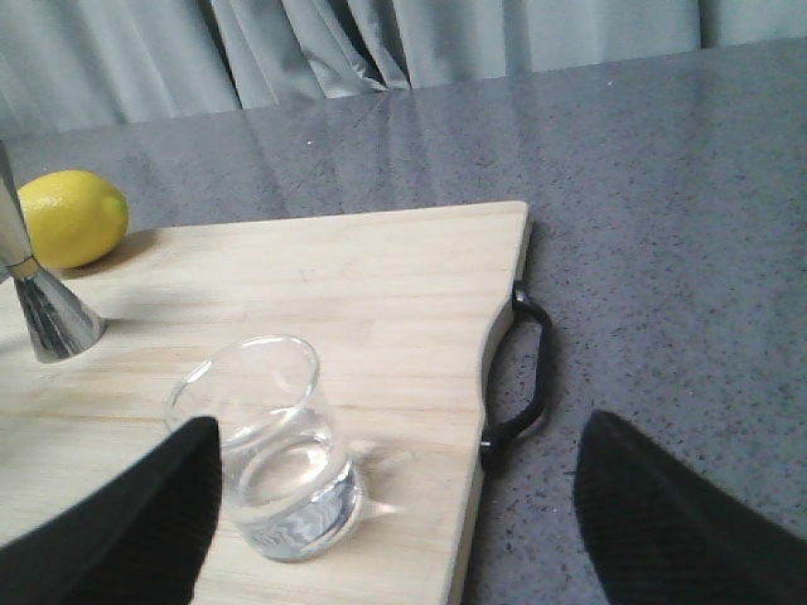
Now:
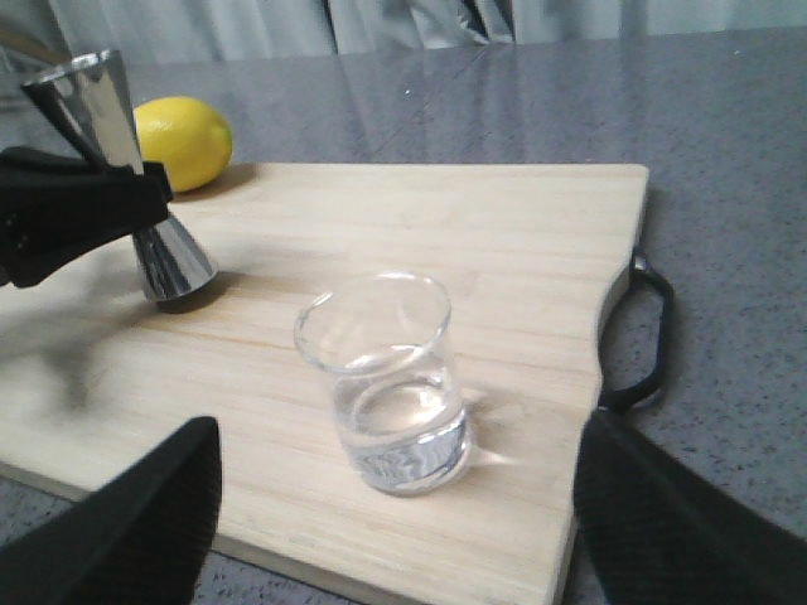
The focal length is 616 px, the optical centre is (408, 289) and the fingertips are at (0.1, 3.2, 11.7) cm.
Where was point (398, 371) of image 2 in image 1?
[281, 434]
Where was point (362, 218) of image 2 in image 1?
[261, 277]
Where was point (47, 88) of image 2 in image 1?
out of view
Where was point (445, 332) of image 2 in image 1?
[317, 389]
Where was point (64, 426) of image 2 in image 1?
out of view
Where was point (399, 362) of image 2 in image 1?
[276, 426]
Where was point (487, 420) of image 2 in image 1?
[378, 470]
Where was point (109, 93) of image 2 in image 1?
out of view
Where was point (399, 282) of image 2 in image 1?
[270, 347]
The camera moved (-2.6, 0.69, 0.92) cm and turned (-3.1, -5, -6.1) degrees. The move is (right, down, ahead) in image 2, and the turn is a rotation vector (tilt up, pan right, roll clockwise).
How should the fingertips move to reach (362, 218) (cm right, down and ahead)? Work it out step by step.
Same point in image 1: (261, 277)
Lens distortion: small
With the camera's turn undone = (261, 277) rotated by (3.1, 5, 6.1) degrees = (320, 232)
Shift in x = 320 − 362 = -42 px
Pixels from centre = 320 − 408 = -88 px
Depth = (focal length × move right − pixels from centre × move ahead) ÷ shift = (616 × (-2.6) − (-88) × 0.92) ÷ (-42) = (-1601.6 − (-80.96)) ÷ (-42) = -1520.64 ÷ (-42) = 36.2 cm
Right of the camera = (x − centre x) × depth ÷ focal length = (362 − 408) × 36.2 ÷ 616 = -2.7 cm
Down from the camera = (y − centre y) × depth ÷ focal length = (218 − 289) × 36.2 ÷ 616 = -4.2 cm
Offset = (right, down, depth) − fingertips = (-2.7, -4.2, 36.2) − (0.1, 3.2, 11.7) = (-2.8, -7.4, 24.5) cm
Would the fingertips close on that exact spot? no
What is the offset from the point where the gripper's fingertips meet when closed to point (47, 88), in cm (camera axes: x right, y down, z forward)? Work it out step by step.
Same point in image 1: out of view, so can't triangulate
Estimated depth ≈ 26.0 cm
Right of the camera ≈ -15.1 cm
Down from the camera ≈ -8.4 cm
Offset = (right, down, depth) − fingertips = (-15.1, -8.4, 26.0) − (0.1, 3.2, 11.7) = (-15.2, -11.6, 14.3) cm
Would the fingertips close on that exact spot? no
